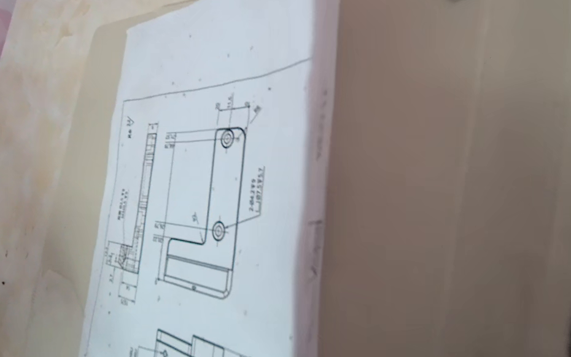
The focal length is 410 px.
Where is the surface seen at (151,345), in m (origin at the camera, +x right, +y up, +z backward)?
(-0.059, -0.067, -0.176)

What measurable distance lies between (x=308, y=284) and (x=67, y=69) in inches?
9.32

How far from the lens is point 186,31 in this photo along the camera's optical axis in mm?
195

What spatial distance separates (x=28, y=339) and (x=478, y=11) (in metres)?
0.283

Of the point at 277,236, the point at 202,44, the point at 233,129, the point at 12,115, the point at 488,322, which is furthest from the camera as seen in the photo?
the point at 12,115

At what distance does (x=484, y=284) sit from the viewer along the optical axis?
0.109 meters

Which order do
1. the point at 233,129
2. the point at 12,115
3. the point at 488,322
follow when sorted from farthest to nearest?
the point at 12,115
the point at 233,129
the point at 488,322

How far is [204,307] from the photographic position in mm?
161

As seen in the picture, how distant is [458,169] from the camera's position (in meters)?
0.116

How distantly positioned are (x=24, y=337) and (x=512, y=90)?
0.937 feet

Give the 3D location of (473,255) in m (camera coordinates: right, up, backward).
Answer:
(0.047, -0.018, -0.111)

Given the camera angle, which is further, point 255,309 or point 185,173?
point 185,173

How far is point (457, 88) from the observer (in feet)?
0.392

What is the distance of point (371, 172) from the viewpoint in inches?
5.13

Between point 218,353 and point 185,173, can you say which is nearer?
point 218,353

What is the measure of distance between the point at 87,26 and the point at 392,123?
0.231m

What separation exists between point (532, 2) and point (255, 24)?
0.096 m

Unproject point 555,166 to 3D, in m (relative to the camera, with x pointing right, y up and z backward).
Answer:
(0.063, 0.003, -0.104)

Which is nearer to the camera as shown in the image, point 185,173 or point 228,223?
point 228,223

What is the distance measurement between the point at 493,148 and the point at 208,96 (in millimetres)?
112

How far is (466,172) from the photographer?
0.115m

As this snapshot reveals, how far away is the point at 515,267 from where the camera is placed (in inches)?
4.17

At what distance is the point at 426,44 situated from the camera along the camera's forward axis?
0.126 meters
